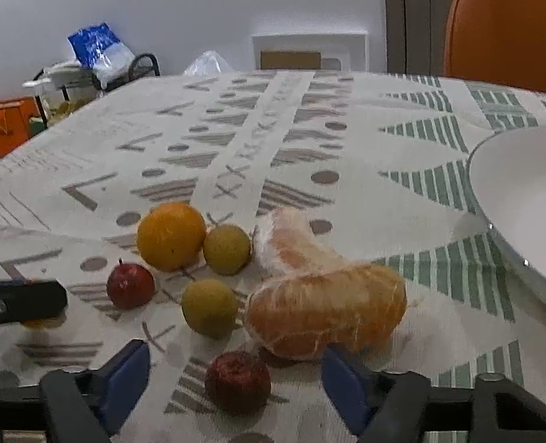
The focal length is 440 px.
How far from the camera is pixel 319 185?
290 mm

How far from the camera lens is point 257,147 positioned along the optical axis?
1.127 ft

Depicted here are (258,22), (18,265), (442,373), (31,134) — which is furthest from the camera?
(31,134)

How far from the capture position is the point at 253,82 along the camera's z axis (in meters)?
0.504

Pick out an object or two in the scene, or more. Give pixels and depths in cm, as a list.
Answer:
- white bowl (536, 173): 25.9 cm
- dark red fruit (237, 381): 15.9 cm

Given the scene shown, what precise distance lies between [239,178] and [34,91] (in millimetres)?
1976

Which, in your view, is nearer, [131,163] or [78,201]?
[78,201]

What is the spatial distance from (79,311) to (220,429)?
10.9cm

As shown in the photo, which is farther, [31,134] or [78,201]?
[31,134]

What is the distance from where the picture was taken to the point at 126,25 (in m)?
1.782

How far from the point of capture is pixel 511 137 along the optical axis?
26.4cm

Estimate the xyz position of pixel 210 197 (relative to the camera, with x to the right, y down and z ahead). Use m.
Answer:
(-0.042, -0.016, 0.293)

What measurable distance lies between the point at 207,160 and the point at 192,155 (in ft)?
0.077

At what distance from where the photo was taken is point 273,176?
0.299m

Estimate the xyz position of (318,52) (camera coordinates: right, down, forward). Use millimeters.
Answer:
(184, -653, 1620)

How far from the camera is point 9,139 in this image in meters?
2.154

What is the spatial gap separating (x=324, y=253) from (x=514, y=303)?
0.334ft

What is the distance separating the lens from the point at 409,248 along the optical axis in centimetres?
23.6
